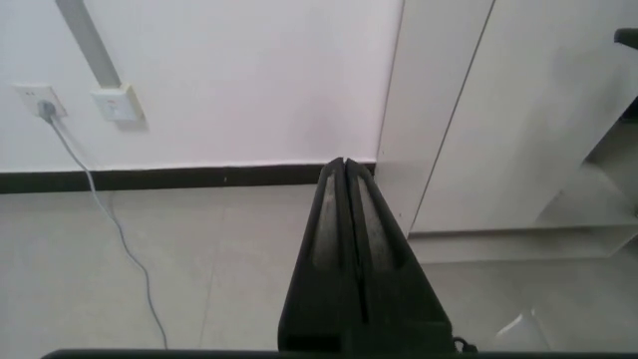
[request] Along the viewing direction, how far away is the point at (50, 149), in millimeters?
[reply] Approximately 618 mm
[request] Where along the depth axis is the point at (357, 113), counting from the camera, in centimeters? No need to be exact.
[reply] Approximately 63 cm
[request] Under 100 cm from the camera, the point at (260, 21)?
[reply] Yes
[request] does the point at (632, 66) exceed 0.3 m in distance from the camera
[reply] Yes
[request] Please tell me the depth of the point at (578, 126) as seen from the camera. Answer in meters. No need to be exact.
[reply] Approximately 0.41 m
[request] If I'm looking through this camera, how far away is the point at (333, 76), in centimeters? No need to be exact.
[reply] Approximately 57 cm
